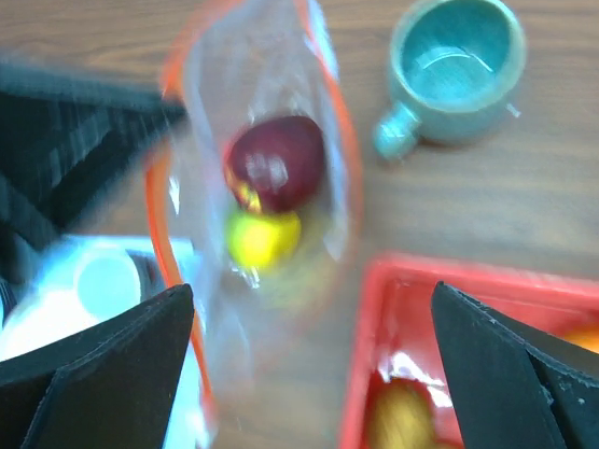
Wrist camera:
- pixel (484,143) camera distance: 15.1 inches
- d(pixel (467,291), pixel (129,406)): 12.7 inches
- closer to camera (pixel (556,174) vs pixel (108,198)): pixel (108,198)
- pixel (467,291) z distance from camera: 14.2 inches
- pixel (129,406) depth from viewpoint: 3.9 inches
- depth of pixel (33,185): 5.9 inches
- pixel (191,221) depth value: 18.0 inches
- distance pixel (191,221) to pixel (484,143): 11.9 inches
